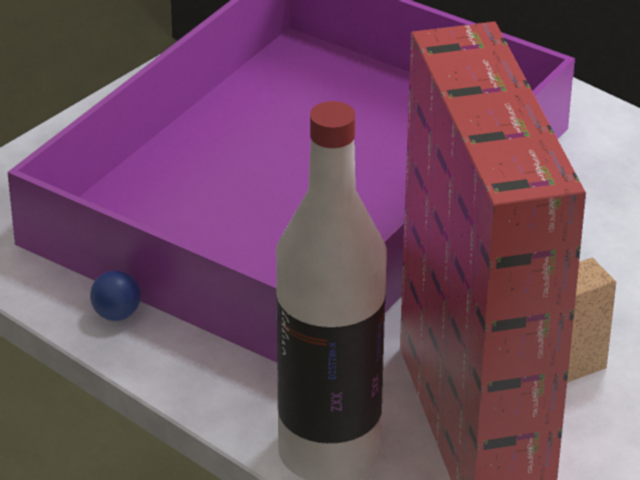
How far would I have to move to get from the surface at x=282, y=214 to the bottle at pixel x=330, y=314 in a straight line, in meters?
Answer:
0.35
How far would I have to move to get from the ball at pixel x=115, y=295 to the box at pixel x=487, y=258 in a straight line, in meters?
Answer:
0.40
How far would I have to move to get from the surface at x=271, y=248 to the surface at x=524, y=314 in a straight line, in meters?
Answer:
0.41
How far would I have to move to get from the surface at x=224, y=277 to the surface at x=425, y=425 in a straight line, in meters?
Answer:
0.19
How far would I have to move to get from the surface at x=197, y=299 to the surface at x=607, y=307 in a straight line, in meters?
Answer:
0.32
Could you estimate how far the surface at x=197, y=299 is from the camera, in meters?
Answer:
1.71
